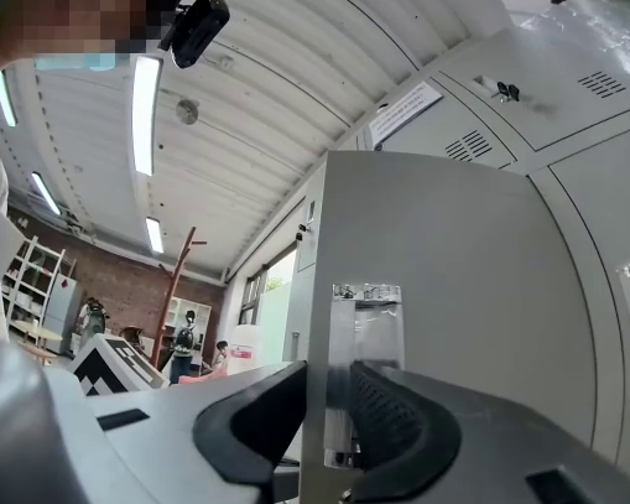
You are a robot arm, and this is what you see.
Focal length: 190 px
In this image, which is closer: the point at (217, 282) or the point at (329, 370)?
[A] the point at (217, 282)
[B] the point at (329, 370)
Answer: B
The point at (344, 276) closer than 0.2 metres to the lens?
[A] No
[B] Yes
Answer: B
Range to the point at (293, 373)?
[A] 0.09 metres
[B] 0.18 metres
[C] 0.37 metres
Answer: A
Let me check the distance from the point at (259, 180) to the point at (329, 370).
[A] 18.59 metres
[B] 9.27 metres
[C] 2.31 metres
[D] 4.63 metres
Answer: C
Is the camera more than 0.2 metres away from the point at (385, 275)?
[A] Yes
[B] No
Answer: B
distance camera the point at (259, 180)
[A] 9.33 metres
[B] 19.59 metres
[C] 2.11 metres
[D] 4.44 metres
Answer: C
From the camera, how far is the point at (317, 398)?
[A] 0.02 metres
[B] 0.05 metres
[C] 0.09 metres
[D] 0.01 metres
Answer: C
